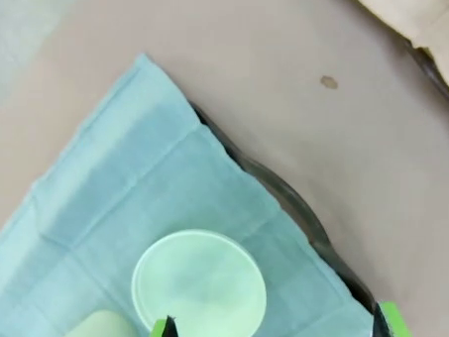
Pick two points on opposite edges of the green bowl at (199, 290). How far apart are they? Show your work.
Real size ≈ 11.4 cm
Edges: (142, 255), (259, 326)
Apparent size = √((259 − 142)² + (326 − 255)²) = 137 px
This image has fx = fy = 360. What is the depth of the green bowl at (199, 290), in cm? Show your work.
Depth = focal length × real size / apparent size = 360 × 11.4 / 137 = 30.0 cm
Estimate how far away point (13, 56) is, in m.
0.318
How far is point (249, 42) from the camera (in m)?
0.305
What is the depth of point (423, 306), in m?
0.340
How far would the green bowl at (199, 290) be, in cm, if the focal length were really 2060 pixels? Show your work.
Depth = focal length × real size / apparent size = 2060 × 11.4 / 137 = 171.4 cm
